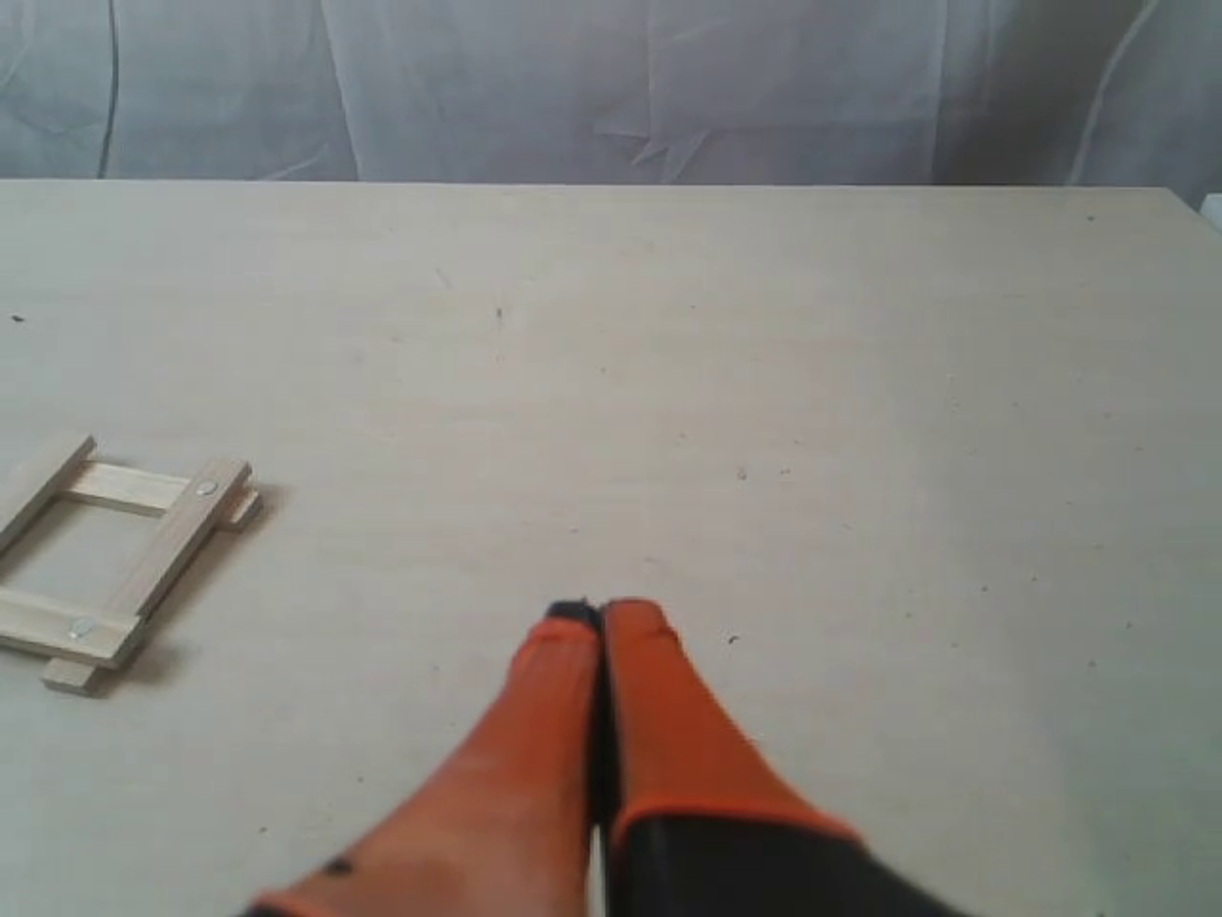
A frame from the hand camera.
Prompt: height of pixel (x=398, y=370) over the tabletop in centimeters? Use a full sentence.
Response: Pixel (x=398, y=370) is 0.0 centimeters above the tabletop.

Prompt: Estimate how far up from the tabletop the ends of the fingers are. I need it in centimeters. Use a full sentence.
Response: The tool tip's height over the tabletop is 16.9 centimeters.

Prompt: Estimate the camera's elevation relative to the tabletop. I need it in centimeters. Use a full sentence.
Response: The lens's height over the tabletop is 26.7 centimeters.

